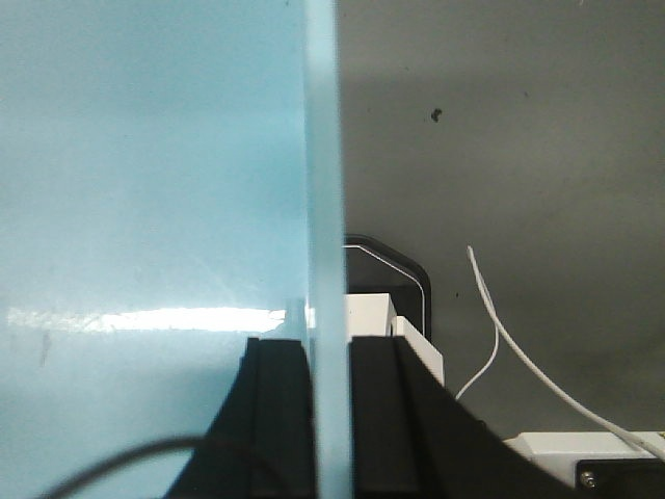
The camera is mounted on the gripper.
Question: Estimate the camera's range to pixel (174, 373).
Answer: 16.6 centimeters

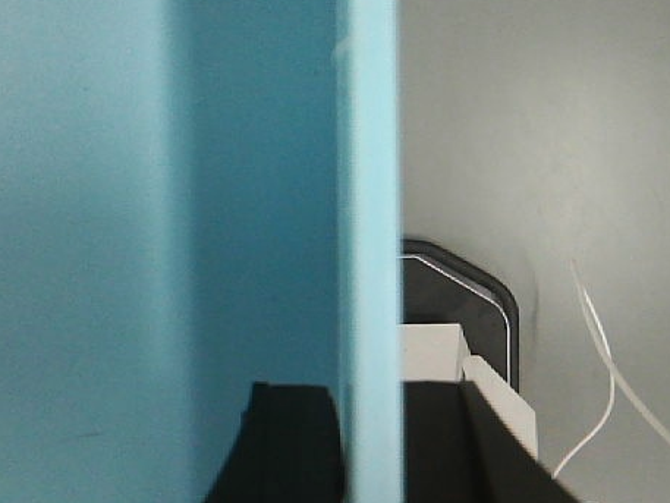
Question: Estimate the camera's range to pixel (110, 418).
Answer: 21.5 centimeters

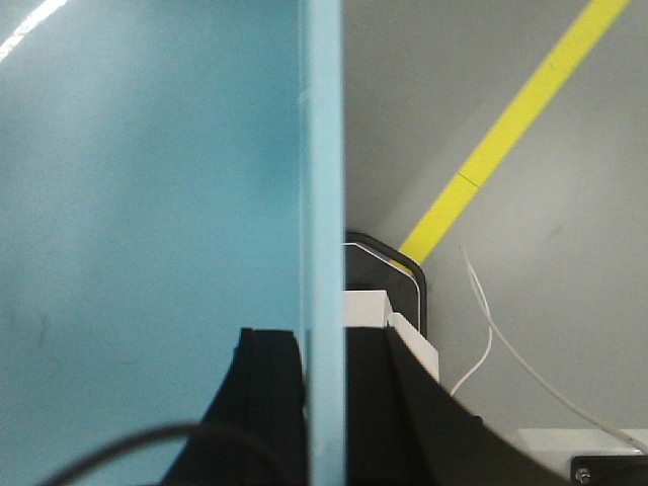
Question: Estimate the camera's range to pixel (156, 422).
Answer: 20.4 centimeters

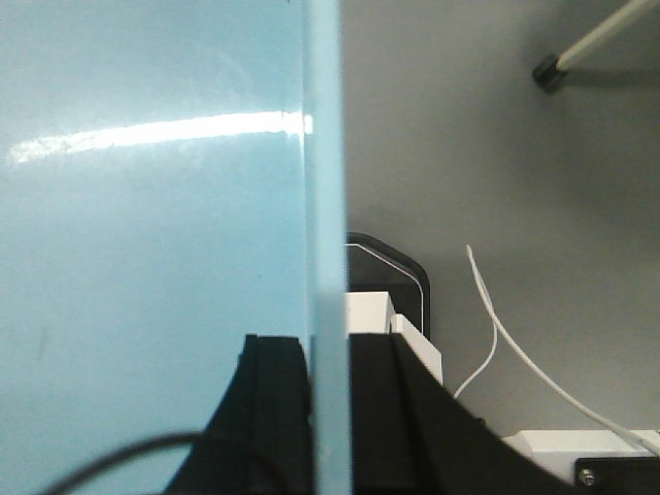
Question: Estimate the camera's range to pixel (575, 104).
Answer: 99.8 centimeters

